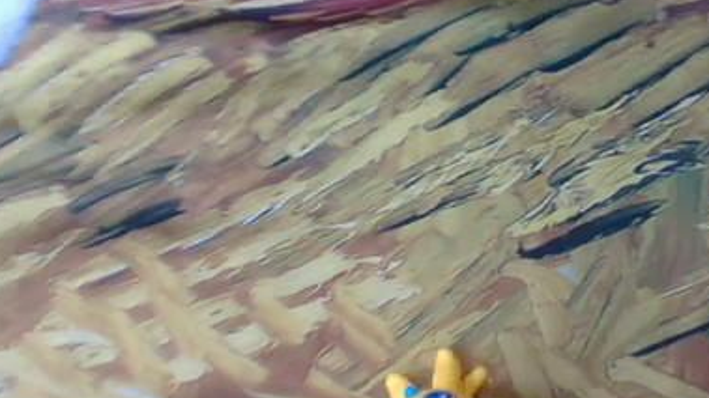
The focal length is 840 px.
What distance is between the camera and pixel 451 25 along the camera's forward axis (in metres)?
0.367

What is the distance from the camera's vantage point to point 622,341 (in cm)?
35.2

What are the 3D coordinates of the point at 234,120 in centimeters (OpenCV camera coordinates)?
(-5.3, -3.5, 38.4)

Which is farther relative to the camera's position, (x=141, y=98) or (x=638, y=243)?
(x=141, y=98)

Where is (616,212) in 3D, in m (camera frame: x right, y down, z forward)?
(0.113, 0.006, 0.355)

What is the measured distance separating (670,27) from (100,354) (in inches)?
11.40

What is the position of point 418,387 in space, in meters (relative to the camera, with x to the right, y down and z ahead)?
(0.027, 0.081, 0.361)

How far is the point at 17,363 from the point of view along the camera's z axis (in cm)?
39.9

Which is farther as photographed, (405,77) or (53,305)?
(53,305)

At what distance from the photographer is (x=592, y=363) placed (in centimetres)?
35.4

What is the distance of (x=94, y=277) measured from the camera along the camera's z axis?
39.4 centimetres

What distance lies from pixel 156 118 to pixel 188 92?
0.019m

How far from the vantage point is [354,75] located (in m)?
0.375

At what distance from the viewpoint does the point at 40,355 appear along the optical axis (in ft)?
1.302

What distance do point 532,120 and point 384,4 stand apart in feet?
0.271

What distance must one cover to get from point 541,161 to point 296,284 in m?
0.121

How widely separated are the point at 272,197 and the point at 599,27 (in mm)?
161

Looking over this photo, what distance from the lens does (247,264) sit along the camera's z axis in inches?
15.04

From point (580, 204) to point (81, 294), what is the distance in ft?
0.741

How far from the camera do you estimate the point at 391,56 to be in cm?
37.2
